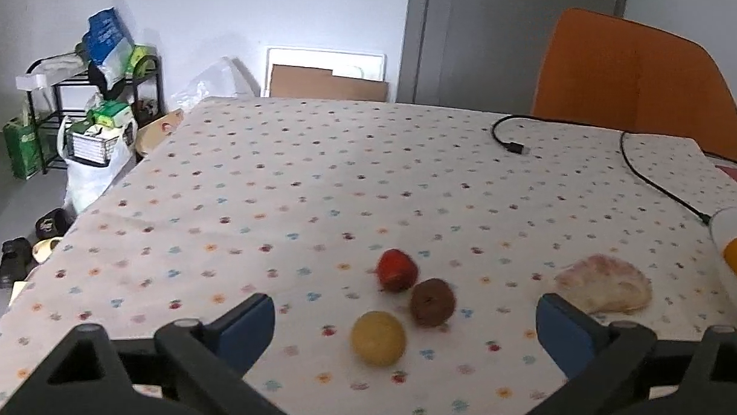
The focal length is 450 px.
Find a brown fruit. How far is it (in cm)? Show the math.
Pixel: (434, 300)
Endpoints: (412, 314), (452, 291)
Apparent size = sqrt((452 - 412)**2 + (314 - 291)**2) = 46 px
Real size ~ 2.4 cm
Depth = focal length * real size / apparent size = 450 * 2.4 / 46 = 23.5 cm
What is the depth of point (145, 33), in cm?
153.7
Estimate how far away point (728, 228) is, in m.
0.32
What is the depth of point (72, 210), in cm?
133.7
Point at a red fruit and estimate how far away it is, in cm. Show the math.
Pixel: (397, 270)
Endpoints: (387, 290), (405, 254)
Apparent size = sqrt((405 - 387)**2 + (290 - 254)**2) = 40 px
Real size ~ 2.3 cm
Depth = focal length * real size / apparent size = 450 * 2.3 / 40 = 25.9 cm
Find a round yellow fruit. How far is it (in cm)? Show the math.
Pixel: (376, 336)
Endpoints: (358, 318), (398, 359)
Apparent size = sqrt((398 - 358)**2 + (359 - 318)**2) = 57 px
Real size ~ 2.8 cm
Depth = focal length * real size / apparent size = 450 * 2.8 / 57 = 22.1 cm
